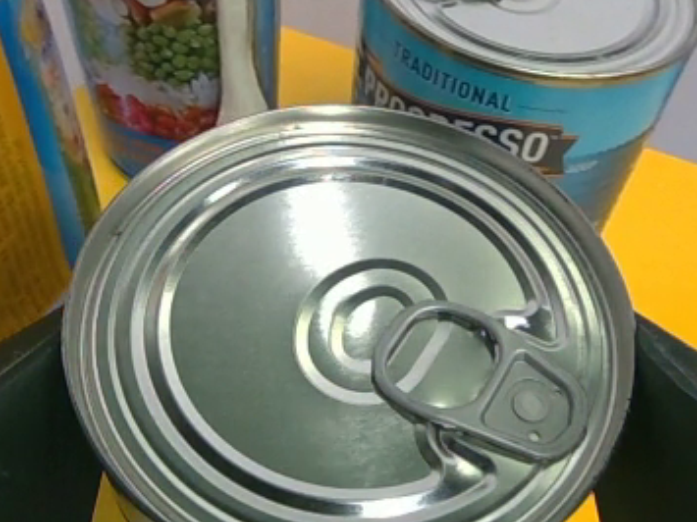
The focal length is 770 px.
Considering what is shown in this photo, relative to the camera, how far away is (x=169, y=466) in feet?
0.328

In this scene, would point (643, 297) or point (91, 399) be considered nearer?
point (91, 399)

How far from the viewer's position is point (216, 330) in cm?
11.3

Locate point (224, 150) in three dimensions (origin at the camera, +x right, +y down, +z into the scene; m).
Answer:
(-0.021, -0.019, 0.131)

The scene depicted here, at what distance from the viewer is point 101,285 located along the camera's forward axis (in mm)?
114

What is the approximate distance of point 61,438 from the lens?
0.113 m

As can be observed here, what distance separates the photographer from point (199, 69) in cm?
22.4

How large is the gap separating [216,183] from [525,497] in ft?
0.222

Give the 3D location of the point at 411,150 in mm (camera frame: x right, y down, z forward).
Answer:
(11, -20, 134)

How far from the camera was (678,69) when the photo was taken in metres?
0.170

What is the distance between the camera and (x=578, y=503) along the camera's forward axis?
0.330ft

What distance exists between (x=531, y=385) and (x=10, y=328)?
11.9cm

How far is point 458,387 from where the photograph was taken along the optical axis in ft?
0.363

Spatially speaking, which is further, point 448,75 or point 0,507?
point 448,75

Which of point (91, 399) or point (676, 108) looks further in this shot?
point (676, 108)

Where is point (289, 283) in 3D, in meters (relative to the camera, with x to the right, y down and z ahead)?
(-0.009, 0.003, 0.118)

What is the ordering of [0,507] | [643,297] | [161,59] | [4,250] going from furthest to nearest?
[643,297], [161,59], [4,250], [0,507]

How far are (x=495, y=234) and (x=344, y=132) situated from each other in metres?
0.033

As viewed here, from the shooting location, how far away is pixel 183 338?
4.39 inches

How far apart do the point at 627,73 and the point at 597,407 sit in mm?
84

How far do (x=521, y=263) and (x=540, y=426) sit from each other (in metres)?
0.028

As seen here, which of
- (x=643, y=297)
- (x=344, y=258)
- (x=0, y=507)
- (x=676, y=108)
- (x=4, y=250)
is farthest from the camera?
(x=676, y=108)

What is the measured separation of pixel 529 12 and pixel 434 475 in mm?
117
